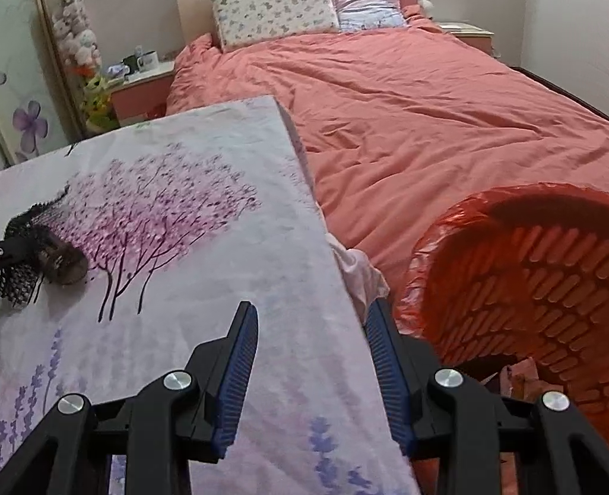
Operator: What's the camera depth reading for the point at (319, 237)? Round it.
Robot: 9 inches from the camera.
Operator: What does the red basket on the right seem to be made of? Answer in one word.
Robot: Plastic
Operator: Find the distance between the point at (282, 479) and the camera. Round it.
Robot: Its depth is about 5 inches.
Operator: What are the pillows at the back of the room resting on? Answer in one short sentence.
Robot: The pillows are on the bed.
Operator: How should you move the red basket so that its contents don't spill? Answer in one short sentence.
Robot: Grip it firmly by the rim and keep it upright while moving it slowly.
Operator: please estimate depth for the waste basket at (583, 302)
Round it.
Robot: The camera is 11 inches from the waste basket at (583, 302).
